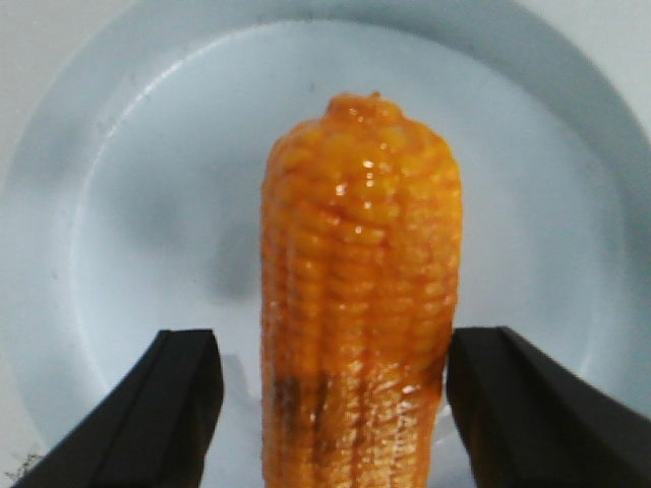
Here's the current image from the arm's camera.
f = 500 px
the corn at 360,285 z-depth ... 93 mm
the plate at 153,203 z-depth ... 147 mm
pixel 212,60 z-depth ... 138 mm
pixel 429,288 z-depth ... 98 mm
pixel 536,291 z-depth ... 137 mm
